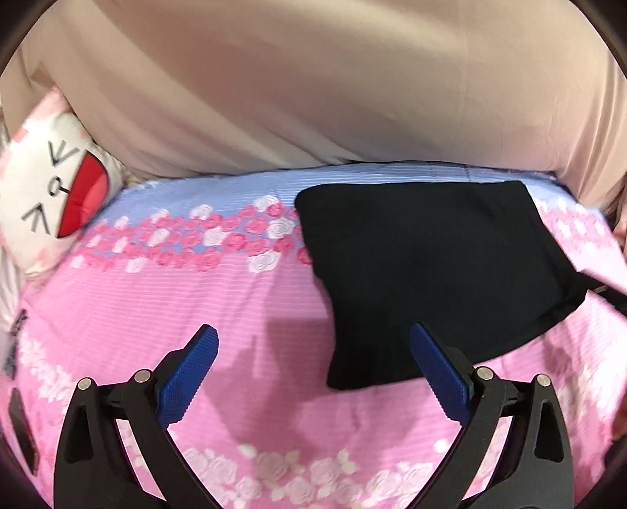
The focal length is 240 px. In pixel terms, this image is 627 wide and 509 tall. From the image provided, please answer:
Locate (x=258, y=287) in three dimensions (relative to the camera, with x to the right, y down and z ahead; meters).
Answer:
(-0.053, 0.032, 0.234)

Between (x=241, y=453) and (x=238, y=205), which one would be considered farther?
(x=238, y=205)

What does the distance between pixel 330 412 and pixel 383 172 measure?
33.0 centimetres

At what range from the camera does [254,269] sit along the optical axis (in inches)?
9.89

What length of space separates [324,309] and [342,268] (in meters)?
0.047

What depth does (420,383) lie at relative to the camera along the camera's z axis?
0.154 metres

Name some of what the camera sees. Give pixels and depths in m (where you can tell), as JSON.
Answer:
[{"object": "pink sheet", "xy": [157, 298], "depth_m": 0.231}, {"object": "beige curtain", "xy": [314, 86], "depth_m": 0.223}, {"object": "white cushion", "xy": [47, 188]}, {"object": "pants", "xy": [423, 266], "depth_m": 0.171}]

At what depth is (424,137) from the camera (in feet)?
0.882

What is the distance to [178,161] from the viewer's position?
362 mm

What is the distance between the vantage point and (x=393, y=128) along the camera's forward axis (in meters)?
0.265

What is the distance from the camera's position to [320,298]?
220mm

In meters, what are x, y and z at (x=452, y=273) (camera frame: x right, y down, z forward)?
(0.109, 0.015, 0.166)

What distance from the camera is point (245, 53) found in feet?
0.611

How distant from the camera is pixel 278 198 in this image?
1.098 feet

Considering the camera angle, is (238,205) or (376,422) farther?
(238,205)

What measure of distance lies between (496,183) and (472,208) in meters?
0.078

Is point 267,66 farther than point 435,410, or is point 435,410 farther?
point 267,66

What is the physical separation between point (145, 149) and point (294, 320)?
399mm
